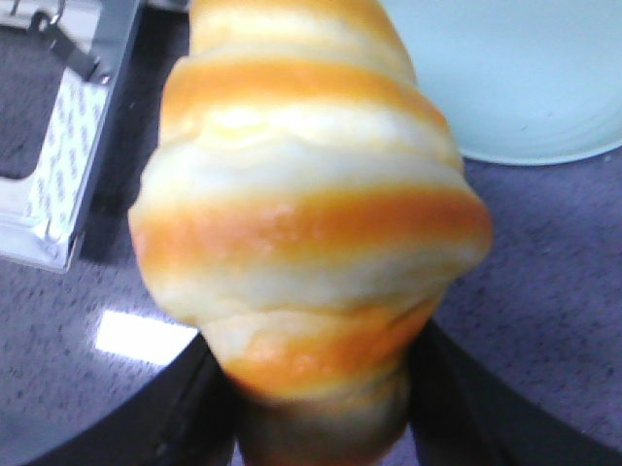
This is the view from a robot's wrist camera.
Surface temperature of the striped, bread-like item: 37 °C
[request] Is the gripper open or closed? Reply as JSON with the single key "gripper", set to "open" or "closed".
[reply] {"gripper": "open"}
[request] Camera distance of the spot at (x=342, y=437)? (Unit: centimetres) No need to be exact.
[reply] 9 cm.
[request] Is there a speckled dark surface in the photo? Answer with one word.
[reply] Yes
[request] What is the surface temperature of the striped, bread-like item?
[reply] It is 37 °C.
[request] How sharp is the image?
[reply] The image looks soft and slightly blurry.
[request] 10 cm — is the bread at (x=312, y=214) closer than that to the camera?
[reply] Yep.
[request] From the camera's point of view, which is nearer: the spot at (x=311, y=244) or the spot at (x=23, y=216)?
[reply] The spot at (x=311, y=244).
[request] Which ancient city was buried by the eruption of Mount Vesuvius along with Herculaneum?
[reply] Pompeii was buried by the eruption in AD 79.
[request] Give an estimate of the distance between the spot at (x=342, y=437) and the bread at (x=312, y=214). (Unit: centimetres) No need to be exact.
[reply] 4 cm.
